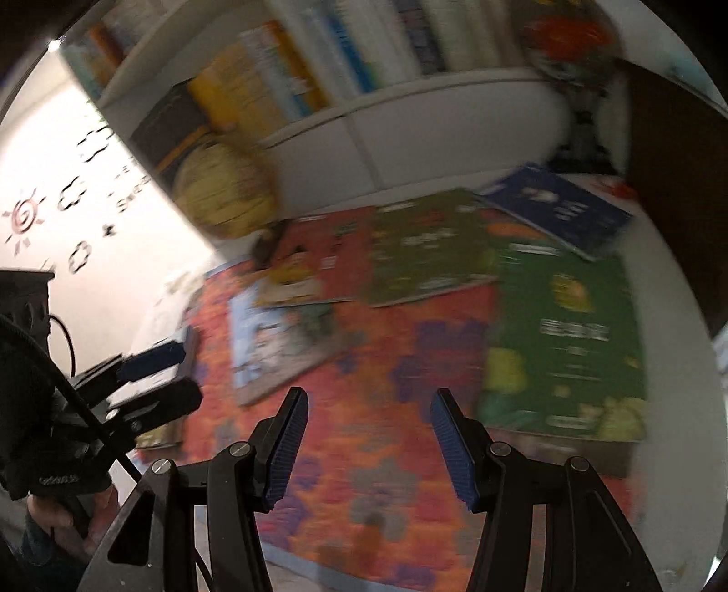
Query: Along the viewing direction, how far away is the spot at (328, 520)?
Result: 21.8 cm.
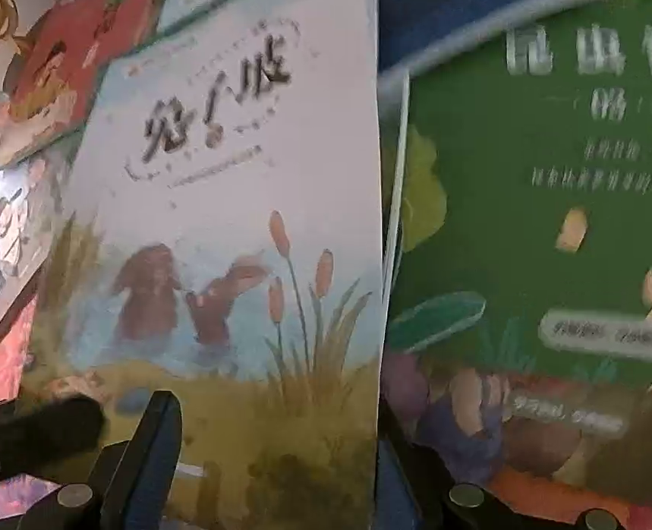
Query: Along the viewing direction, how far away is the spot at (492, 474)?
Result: 11.2 cm.
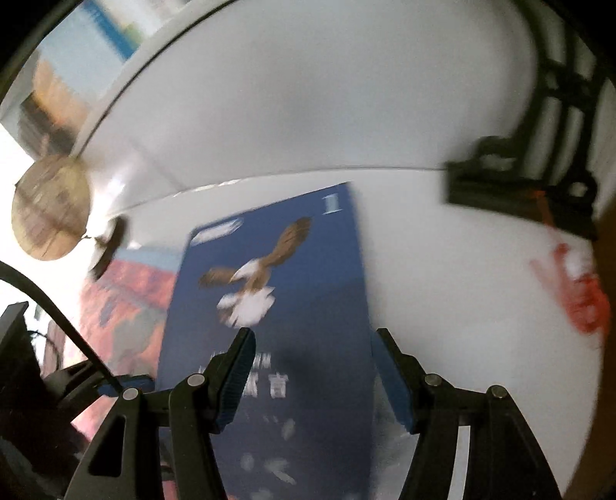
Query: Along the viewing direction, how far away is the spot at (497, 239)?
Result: 12.1 cm.
